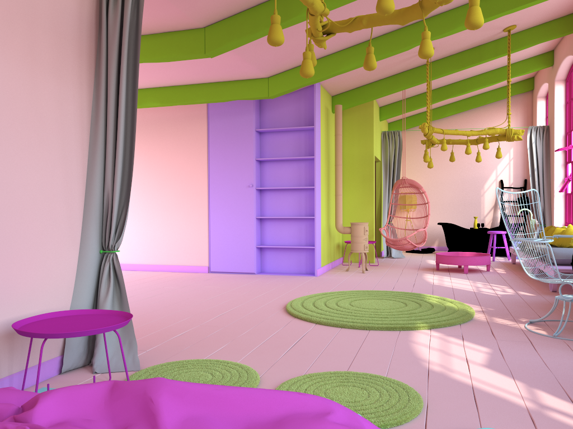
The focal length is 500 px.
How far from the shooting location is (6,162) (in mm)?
2786

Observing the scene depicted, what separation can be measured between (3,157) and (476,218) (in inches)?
406

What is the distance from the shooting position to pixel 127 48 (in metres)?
3.49

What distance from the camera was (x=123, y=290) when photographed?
3404 millimetres

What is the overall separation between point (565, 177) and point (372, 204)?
12.3 feet

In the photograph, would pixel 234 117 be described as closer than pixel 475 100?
Yes

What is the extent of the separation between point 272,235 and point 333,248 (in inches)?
53.7

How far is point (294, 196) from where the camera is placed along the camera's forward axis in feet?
26.4

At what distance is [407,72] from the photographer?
27.7ft

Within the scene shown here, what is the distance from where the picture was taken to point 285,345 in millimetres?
3795

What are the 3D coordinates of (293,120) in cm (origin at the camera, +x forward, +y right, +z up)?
(803, 11, 162)

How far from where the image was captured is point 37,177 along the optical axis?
118 inches

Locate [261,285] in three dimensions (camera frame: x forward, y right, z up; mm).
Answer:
(6846, -344, -905)

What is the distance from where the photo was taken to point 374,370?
10.5ft

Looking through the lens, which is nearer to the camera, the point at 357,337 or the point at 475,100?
the point at 357,337

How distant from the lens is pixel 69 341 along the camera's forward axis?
3213mm

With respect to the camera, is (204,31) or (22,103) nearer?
(22,103)

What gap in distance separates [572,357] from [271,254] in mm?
5257

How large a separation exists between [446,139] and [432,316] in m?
5.03

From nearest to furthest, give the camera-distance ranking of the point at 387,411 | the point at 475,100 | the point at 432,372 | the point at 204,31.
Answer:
1. the point at 387,411
2. the point at 432,372
3. the point at 204,31
4. the point at 475,100

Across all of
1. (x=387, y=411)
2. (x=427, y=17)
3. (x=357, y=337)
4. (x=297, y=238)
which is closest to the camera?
(x=387, y=411)

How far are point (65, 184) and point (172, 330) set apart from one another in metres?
1.65

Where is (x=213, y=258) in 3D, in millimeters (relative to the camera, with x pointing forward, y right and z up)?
(8215, -1209, -632)
